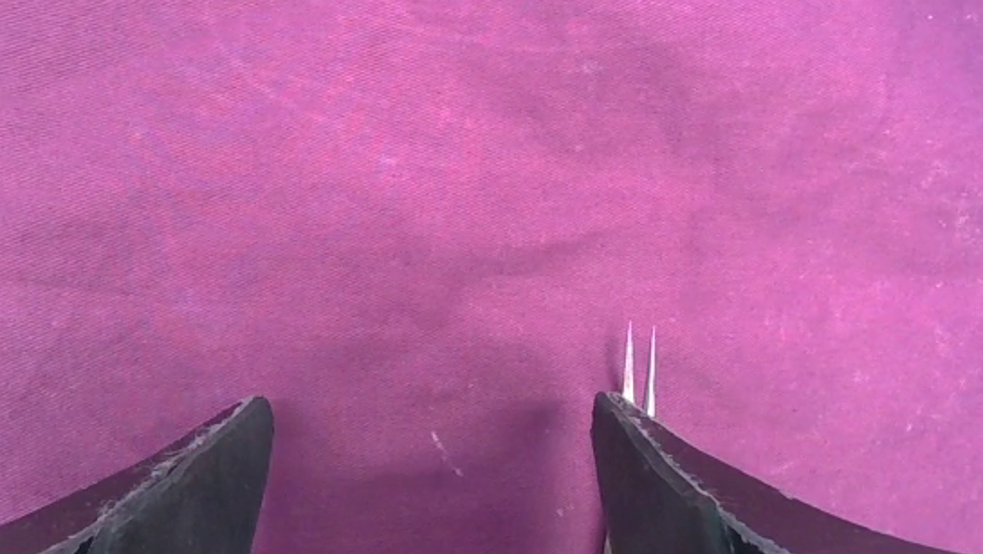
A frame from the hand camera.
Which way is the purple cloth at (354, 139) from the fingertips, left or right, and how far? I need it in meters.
left by 0.019 m
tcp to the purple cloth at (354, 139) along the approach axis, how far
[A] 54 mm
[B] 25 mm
[A]
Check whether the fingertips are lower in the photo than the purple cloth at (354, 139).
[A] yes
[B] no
[A]
